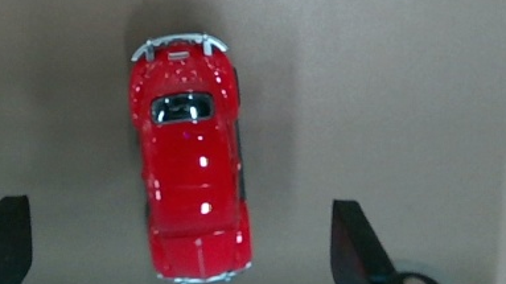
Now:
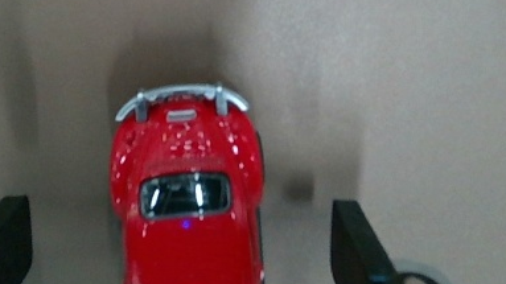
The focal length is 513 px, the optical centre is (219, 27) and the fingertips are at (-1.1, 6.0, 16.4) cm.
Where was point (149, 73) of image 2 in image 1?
[154, 25]
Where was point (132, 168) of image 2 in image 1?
[145, 93]
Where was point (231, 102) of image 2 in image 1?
[214, 45]
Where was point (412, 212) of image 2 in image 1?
[352, 126]
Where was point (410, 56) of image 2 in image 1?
[347, 9]
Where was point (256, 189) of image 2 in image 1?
[233, 107]
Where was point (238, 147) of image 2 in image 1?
[220, 78]
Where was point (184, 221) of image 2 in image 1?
[182, 129]
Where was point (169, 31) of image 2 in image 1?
out of view
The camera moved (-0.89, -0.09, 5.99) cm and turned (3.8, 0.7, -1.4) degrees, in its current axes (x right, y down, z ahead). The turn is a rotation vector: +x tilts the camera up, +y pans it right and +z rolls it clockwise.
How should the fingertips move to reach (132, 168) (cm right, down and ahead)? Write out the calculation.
Match in image 1: (145, 93)
Lens distortion: small
Corrected for the turn = (145, 93) rotated by (-3.8, -0.7, 1.4) degrees = (136, 126)
Shift in y = 126 − 168 = -42 px
Pixels from centre = 126 − 27 = 99 px
Depth = (focal length × move down − pixels from centre × move ahead) / shift = (513 × (-0.09) − 99 × 5.99) / (-42) = (-46.17 − 593.01) / (-42) = -639.18 / (-42) = 15.2 cm
Right of the camera = (x − centre x) × depth / focal length = (132 − 219) × 15.2 / 513 = -2.6 cm
Down from the camera = (y − centre y) × depth / focal length = (168 − 27) × 15.2 / 513 = 4.2 cm
Offset = (right, down, depth) − fingertips = (-2.6, 4.2, 15.2) − (-1.1, 6.0, 16.4) = (-1.5, -1.8, -1.2) cm
If I closed now, would that point be between the fingertips? no
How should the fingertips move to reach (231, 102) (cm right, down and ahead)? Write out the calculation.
Match in image 1: (214, 45)
Lens distortion: small
Corrected for the turn = (214, 45) rotated by (-3.8, -0.7, 1.4) degrees = (207, 79)
Shift in x = 207 − 231 = -24 px
Pixels from centre = 207 − 219 = -12 px
Depth = (focal length × move right − pixels from centre × move ahead) / shift = (513 × (-0.89) − (-12) × 5.99) / (-24) = (-456.57 − (-71.88)) / (-24) = -384.69 / (-24) = 16.0 cm
Right of the camera = (x − centre x) × depth / focal length = (231 − 219) × 16.0 / 513 = 0.4 cm
Down from the camera = (y − centre y) × depth / focal length = (102 − 27) × 16.0 / 513 = 2.3 cm
Offset = (right, down, depth) − fingertips = (0.4, 2.3, 16.0) − (-1.1, 6.0, 16.4) = (1.5, -3.7, -0.4) cm
If I closed now, would that point be between the fingertips? no
